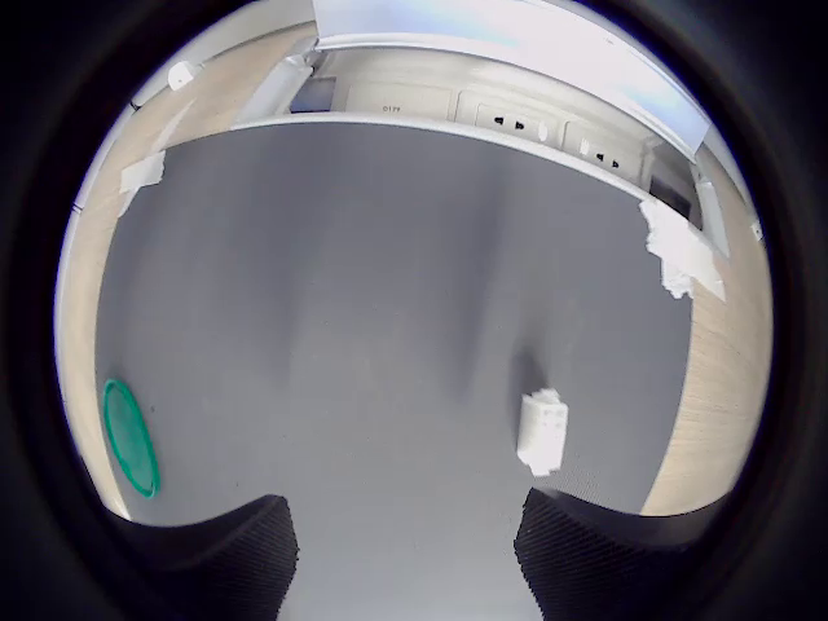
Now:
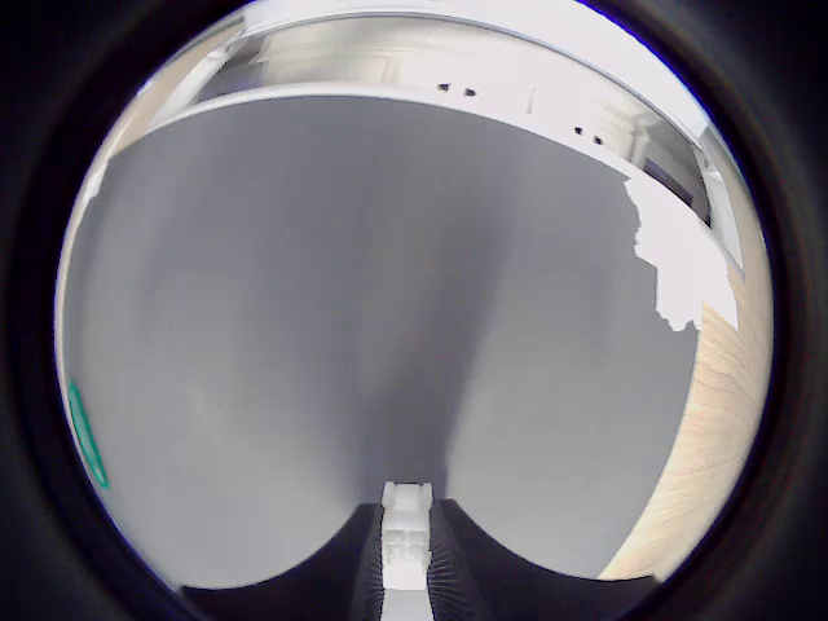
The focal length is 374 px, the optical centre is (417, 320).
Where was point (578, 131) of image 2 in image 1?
[600, 157]
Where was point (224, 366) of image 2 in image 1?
[400, 323]
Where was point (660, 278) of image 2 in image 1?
[664, 265]
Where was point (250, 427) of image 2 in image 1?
[421, 367]
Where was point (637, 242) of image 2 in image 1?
[648, 242]
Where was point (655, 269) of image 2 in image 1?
[660, 259]
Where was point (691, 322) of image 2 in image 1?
[686, 293]
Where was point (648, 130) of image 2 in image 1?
[654, 150]
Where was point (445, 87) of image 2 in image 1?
[500, 120]
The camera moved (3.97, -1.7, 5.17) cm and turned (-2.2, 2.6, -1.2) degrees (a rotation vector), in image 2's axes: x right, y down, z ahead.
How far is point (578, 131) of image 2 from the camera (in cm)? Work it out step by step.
Same point in image 1: (600, 157)
Lens distortion: too large to triangulate
Estimated depth: about 18.2 cm
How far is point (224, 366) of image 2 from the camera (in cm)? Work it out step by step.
Same point in image 1: (400, 323)
Lens distortion: too large to triangulate
Estimated depth: about 8.5 cm
